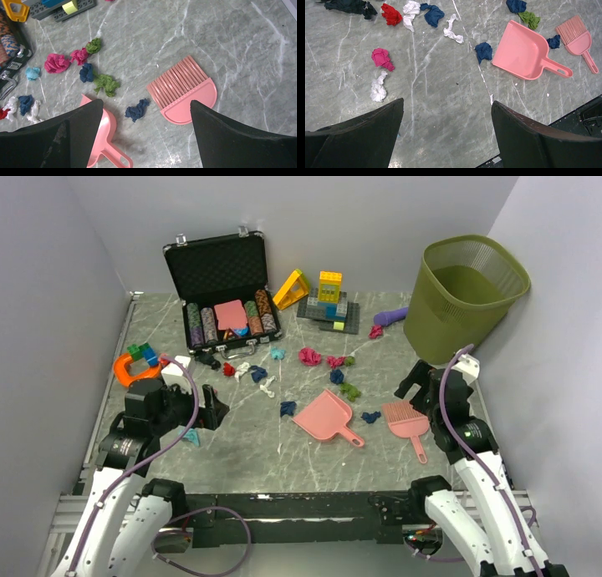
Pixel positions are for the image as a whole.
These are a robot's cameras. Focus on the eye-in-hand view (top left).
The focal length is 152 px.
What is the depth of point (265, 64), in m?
0.276
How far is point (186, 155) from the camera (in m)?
0.301
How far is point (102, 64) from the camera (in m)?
0.382
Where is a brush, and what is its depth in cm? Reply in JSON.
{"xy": [185, 92], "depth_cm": 31.0}
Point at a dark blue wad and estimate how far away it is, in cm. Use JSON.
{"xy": [137, 109], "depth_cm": 32.5}
